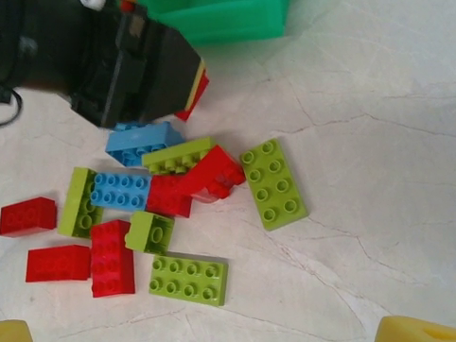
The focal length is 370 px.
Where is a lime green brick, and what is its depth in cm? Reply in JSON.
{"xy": [277, 196], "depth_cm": 26.7}
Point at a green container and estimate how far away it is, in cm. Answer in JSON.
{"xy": [212, 8], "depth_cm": 28.8}
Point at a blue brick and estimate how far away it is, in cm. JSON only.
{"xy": [117, 191], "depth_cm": 33.0}
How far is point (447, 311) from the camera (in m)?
0.212
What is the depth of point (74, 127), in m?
0.409
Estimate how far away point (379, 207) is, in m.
0.242
